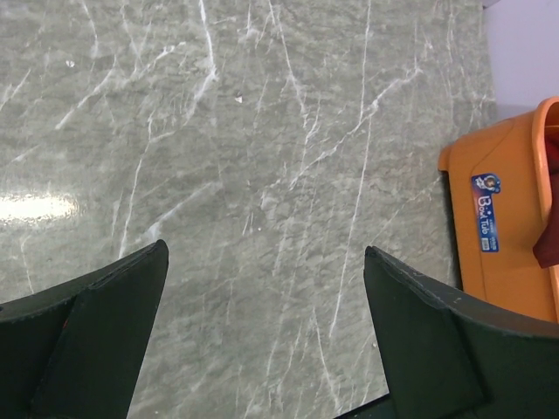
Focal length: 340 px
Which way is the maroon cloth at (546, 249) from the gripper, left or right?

right

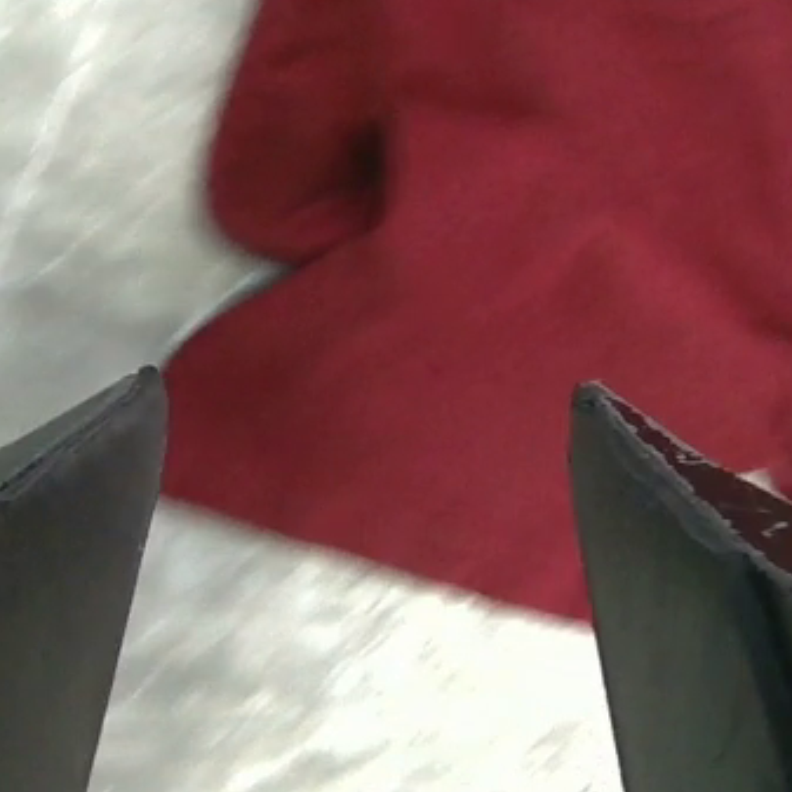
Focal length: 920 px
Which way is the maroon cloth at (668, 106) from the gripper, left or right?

right

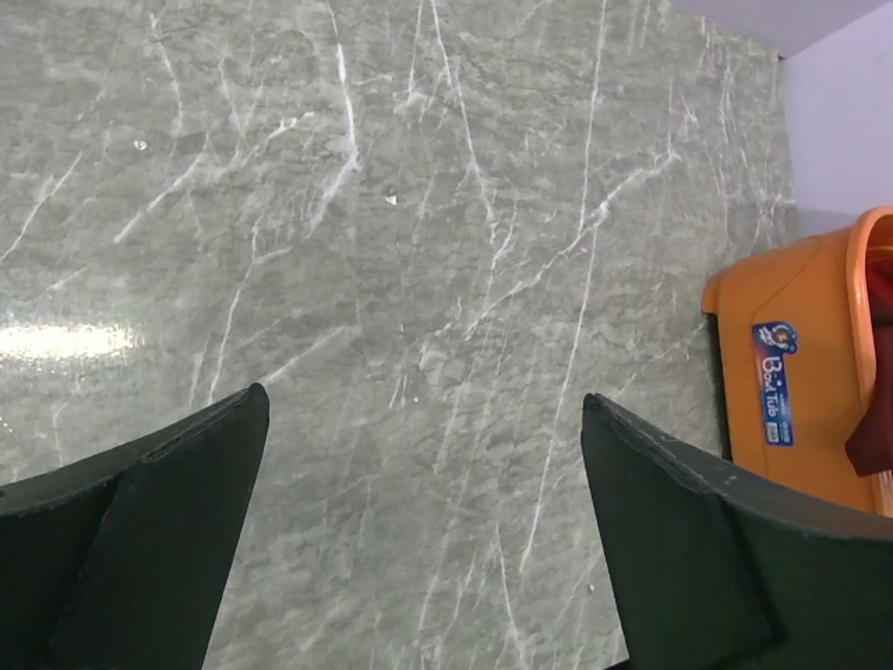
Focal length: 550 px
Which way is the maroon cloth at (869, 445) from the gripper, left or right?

right

